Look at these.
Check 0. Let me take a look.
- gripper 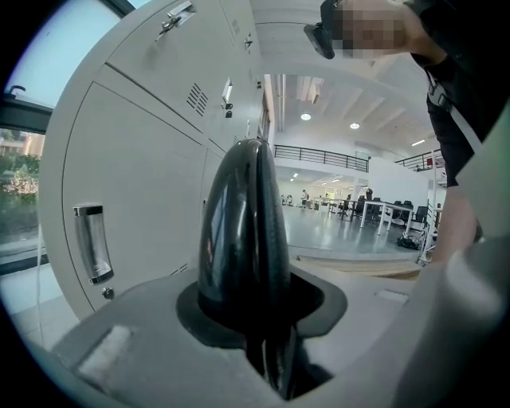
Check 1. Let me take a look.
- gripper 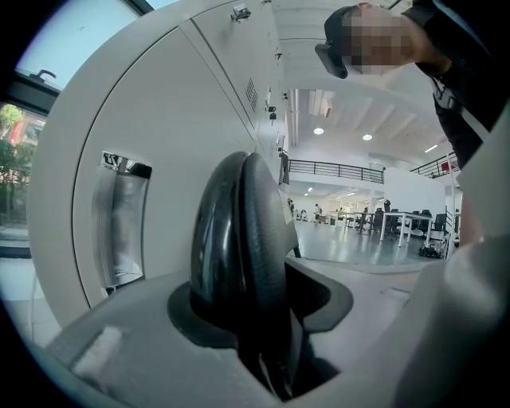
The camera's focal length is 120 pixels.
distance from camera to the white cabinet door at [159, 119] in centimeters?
7.2 centimeters.
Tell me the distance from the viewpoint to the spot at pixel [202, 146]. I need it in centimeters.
12.8 centimeters.
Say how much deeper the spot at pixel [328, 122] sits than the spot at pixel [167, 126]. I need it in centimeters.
518.6 centimeters.
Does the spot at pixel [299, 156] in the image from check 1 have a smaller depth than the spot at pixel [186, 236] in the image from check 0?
Nope.
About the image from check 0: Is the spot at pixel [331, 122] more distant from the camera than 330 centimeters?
Yep.
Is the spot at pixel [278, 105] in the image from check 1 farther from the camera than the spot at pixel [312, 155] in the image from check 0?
Nope.
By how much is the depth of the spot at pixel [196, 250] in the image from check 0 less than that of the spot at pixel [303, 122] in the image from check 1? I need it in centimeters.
509.7 centimeters.
